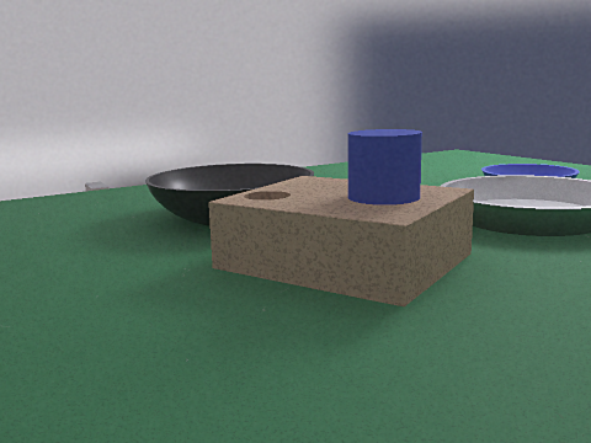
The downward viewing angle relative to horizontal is 14 deg.
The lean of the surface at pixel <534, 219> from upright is 34 deg.
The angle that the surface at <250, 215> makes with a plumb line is 0 deg.
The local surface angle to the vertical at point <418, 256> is 0 deg.
